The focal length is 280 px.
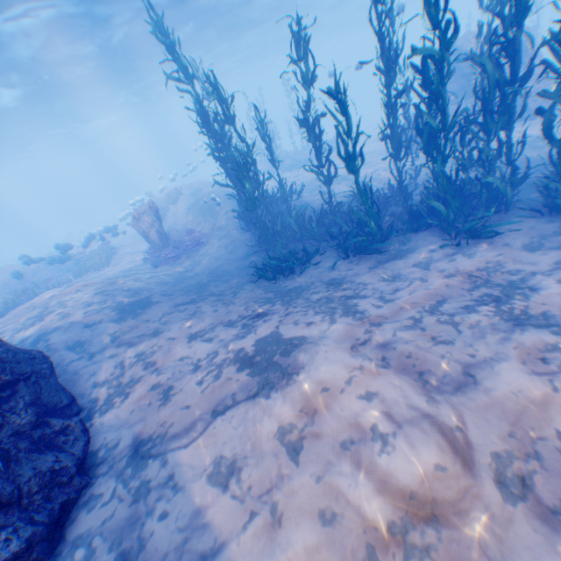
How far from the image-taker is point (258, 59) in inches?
1609

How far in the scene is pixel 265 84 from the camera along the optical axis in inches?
2640

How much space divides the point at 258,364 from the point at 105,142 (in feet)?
237

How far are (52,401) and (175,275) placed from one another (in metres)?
7.31

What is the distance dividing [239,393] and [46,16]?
2220 cm

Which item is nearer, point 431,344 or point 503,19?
point 431,344

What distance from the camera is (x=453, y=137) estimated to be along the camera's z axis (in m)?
6.44

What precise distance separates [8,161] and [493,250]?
6068 centimetres

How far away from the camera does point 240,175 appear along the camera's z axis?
29.6ft

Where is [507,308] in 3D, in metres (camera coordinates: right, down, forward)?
(3.82, 0.47, 4.73)

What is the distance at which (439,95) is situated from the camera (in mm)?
6363

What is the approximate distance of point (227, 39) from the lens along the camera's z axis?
2844 centimetres

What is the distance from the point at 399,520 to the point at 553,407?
2186 millimetres

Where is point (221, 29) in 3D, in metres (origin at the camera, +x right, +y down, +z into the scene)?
(-5.33, -22.62, 25.27)

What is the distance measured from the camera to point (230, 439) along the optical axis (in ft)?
11.7

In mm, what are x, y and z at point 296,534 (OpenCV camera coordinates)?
(162, 2536, 2803)

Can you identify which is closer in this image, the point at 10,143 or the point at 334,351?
the point at 334,351

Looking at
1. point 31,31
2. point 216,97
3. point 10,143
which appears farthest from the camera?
point 10,143

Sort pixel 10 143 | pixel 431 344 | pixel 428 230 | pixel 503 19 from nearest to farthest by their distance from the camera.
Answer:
pixel 431 344, pixel 503 19, pixel 428 230, pixel 10 143

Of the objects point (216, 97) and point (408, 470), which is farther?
point (216, 97)

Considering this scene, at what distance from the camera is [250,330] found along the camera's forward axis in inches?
220

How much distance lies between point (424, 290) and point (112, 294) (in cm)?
892

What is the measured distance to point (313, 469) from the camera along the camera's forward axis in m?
3.09
